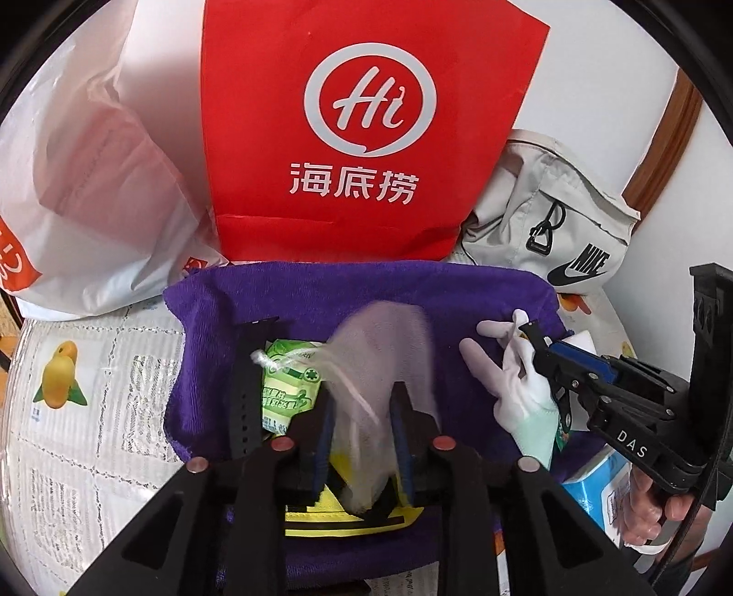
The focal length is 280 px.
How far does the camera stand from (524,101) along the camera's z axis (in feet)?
0.769

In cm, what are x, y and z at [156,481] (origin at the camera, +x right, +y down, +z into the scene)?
(-13.6, 10.8, 12.6)

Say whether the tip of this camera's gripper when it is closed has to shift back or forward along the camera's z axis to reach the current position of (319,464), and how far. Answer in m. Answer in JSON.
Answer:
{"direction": "back", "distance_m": 0.055}

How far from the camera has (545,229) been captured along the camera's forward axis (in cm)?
24.9

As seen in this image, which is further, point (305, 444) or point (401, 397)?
point (401, 397)

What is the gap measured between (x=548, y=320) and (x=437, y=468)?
25.1 centimetres

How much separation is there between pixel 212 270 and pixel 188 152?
0.110m

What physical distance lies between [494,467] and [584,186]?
31.8 cm

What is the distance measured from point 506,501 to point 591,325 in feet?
1.331

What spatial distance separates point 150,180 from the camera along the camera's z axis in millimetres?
140

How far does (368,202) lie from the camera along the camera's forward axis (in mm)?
209

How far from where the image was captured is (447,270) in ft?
0.802

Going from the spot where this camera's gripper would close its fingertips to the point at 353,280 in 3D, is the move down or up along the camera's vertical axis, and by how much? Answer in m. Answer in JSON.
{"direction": "up", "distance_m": 0.064}

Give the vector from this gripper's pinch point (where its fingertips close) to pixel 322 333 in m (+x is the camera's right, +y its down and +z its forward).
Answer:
(-0.029, -0.024, 0.080)

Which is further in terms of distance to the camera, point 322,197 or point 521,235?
point 521,235

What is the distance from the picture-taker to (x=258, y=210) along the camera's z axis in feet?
0.668

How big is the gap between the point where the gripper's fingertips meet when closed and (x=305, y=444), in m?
0.054

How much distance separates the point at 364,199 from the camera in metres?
0.206

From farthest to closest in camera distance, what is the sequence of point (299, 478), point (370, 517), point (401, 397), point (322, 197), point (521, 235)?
point (521, 235), point (322, 197), point (370, 517), point (401, 397), point (299, 478)

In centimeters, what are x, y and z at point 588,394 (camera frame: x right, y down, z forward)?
(13.6, 4.5, 12.4)

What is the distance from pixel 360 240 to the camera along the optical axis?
238mm

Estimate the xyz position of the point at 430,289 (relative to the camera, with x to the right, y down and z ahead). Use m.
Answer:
(0.062, -0.026, 0.248)

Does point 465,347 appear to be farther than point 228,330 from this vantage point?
Yes

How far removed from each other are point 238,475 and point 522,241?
0.314 m

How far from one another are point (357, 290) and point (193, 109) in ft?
0.714

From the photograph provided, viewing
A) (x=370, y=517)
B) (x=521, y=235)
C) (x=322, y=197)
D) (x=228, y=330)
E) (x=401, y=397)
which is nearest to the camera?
(x=401, y=397)

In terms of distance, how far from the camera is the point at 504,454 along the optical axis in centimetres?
18.4
